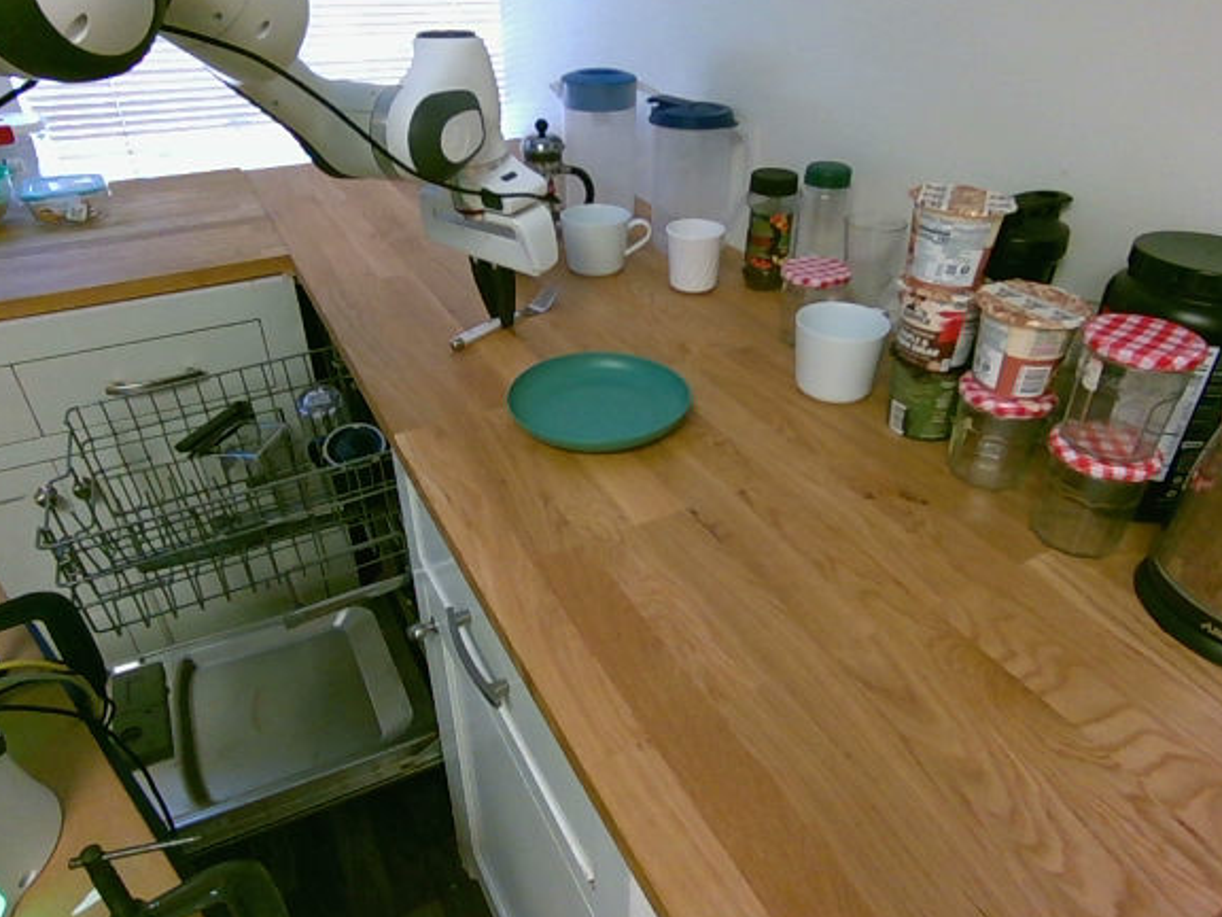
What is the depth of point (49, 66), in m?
0.45
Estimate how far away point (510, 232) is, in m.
0.94
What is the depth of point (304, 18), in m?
0.62
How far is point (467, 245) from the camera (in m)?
1.00
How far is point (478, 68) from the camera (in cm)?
84.5
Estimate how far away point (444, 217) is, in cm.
100.0
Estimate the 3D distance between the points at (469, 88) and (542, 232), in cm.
16.5
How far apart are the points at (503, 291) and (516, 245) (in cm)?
9.1
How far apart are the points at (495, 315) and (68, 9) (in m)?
0.64
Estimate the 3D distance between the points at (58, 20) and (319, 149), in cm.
41.2
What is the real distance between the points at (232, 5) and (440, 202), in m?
0.42
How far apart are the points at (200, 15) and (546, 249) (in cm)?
42.9
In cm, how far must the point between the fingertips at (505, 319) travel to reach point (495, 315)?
1.6
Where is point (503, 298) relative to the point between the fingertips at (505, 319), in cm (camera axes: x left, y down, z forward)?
-0.3, -2.0, -4.4
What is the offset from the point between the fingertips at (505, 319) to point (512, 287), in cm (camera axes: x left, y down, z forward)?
-1.4, -3.3, -4.4
